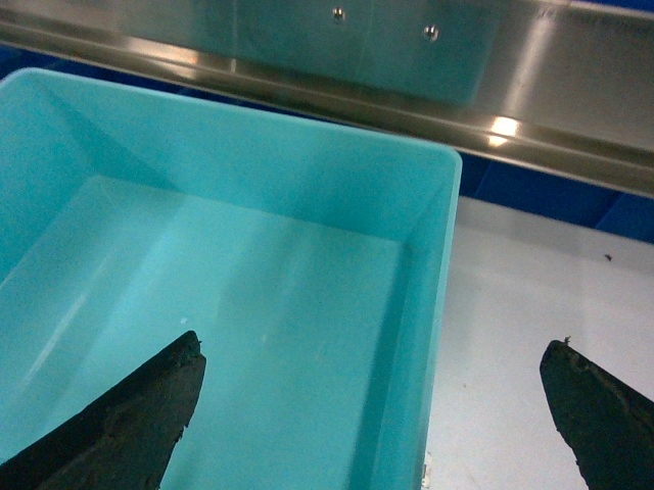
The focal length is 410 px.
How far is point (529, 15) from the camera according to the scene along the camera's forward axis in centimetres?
22.0

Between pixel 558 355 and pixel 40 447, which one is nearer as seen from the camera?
pixel 40 447

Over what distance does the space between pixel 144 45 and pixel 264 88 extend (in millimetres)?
105

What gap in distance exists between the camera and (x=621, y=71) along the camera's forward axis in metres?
0.23

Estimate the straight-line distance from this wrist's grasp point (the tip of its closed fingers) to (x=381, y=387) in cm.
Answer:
18.2

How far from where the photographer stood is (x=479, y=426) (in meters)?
0.25

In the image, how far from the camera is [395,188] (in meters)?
0.29

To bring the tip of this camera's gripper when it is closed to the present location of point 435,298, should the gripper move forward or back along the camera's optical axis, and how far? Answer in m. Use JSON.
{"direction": "forward", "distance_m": 0.096}

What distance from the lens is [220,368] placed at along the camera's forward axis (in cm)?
27.3

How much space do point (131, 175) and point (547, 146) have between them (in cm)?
32.9

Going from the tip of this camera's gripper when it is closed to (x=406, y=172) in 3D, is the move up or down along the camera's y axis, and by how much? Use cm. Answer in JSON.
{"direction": "up", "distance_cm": 7.7}

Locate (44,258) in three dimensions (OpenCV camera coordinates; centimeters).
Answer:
(-22.5, 0.4, 31.7)

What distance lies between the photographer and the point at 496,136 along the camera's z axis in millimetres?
281

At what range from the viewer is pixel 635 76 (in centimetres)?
22.6

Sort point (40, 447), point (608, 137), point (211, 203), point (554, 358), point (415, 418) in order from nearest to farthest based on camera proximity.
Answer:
1. point (40, 447)
2. point (554, 358)
3. point (415, 418)
4. point (608, 137)
5. point (211, 203)

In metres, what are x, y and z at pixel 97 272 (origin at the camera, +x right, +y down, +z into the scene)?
(-0.181, 0.014, 0.312)

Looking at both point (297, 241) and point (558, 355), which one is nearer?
point (558, 355)

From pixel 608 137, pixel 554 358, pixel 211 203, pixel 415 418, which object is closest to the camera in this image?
pixel 554 358

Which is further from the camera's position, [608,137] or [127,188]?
[127,188]

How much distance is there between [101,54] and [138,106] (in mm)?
76

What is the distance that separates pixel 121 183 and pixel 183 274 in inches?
4.69

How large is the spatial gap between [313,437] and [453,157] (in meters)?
0.19

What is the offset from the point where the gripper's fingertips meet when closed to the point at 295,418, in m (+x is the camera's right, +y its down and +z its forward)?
(-0.033, 0.080, 0.155)

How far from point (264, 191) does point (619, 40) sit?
244mm

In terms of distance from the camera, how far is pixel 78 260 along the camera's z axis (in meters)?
0.32

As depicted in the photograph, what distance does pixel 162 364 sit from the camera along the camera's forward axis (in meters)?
0.09

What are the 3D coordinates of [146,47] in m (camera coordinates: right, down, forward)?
(-0.147, -0.161, 0.319)
